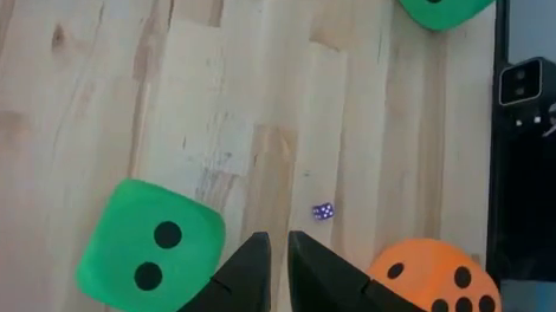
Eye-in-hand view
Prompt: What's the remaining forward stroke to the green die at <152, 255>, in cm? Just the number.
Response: 10.6

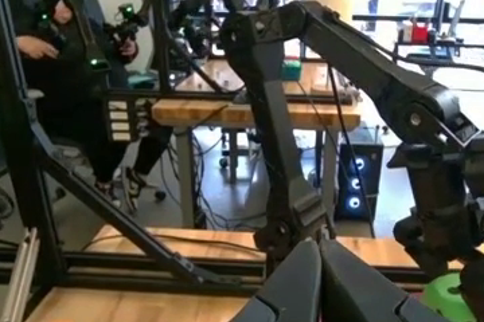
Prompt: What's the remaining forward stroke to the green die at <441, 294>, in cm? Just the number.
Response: 31.8

